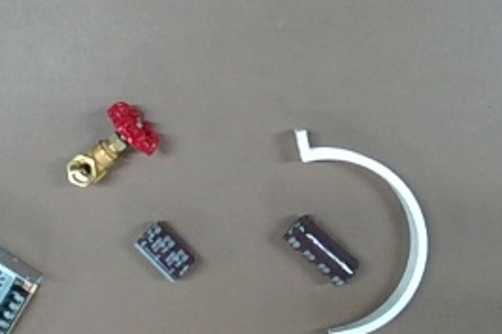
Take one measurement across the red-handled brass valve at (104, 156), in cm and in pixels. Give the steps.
Real size ≈ 7.8 cm
Opposite edges: (75, 186), (142, 120)
Apparent size = √((142 − 75)² + (186 − 120)²) = 94 px
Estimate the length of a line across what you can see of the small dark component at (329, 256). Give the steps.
Real size ≈ 6.4 cm
Opposite edges: (293, 224), (350, 276)
Apparent size = √((350 − 293)² + (276 − 224)²) = 77 px
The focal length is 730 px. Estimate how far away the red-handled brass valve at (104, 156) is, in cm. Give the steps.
Depth = focal length × real size / apparent size = 730 × 7.8 / 94 = 60.6 cm
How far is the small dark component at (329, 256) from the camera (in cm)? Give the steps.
Depth = focal length × real size / apparent size = 730 × 6.4 / 77 = 60.7 cm
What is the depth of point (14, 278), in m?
0.61
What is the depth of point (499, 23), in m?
0.59
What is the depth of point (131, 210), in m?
0.64
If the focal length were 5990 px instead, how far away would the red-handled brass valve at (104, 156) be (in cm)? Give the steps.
Depth = focal length × real size / apparent size = 5990 × 7.8 / 94 = 497.0 cm
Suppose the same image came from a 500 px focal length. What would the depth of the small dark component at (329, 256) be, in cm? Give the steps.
Depth = focal length × real size / apparent size = 500 × 6.4 / 77 = 41.6 cm
